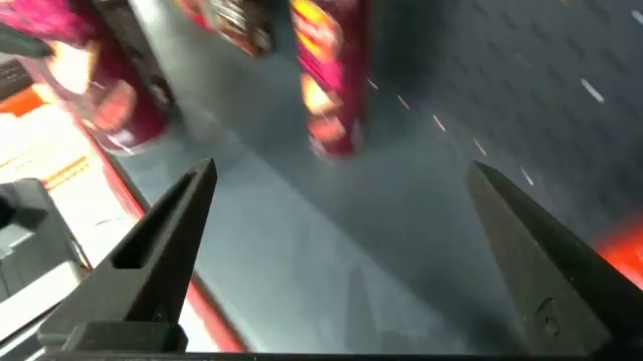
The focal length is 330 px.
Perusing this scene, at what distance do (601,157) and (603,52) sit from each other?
86mm

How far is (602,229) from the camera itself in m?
0.293

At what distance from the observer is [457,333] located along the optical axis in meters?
0.285

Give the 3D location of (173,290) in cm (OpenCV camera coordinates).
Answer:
(-3.8, 2.9, 8.6)

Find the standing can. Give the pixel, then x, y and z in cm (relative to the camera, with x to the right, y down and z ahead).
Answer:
(332,69), at (1.2, -9.7, 29.2)

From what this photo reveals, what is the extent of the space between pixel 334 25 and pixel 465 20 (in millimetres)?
114

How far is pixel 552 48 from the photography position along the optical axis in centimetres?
24.2

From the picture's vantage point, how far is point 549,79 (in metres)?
0.256

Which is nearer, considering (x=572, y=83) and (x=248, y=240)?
(x=572, y=83)

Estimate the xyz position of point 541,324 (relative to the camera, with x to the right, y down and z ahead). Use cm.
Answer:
(5.5, 3.6, 8.1)

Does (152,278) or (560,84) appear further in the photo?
(560,84)

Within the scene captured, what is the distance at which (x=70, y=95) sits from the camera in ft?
0.871

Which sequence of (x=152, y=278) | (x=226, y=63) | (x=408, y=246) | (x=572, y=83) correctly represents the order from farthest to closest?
(x=226, y=63) → (x=408, y=246) → (x=572, y=83) → (x=152, y=278)

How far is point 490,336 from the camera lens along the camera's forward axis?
284mm

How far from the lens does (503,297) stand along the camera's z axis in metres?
0.301

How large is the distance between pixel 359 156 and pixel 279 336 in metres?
0.216

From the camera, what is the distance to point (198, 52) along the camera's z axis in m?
0.534

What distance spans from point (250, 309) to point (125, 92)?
0.218 meters
